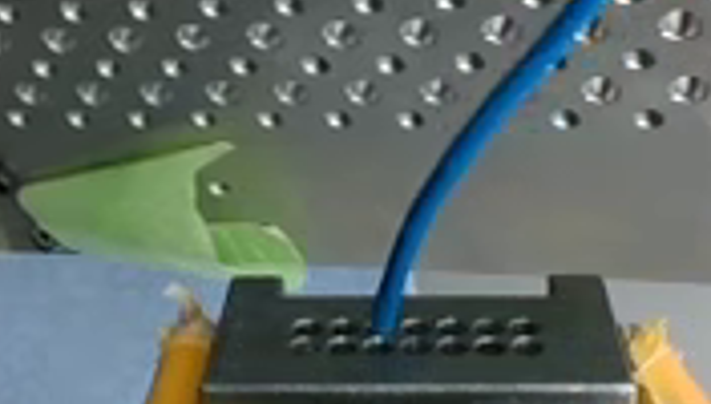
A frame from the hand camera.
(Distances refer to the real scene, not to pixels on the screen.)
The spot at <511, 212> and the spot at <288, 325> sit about 21.3 cm from each other.
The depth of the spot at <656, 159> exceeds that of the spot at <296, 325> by 17.5 cm.
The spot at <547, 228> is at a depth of 33.4 cm.
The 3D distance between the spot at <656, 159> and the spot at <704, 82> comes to 3.0 cm.
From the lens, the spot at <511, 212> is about 33.2 cm away.
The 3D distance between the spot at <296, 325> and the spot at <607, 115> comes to 18.3 cm.
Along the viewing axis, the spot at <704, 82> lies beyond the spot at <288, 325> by 15.0 cm.
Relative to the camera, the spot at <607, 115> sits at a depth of 29.2 cm.
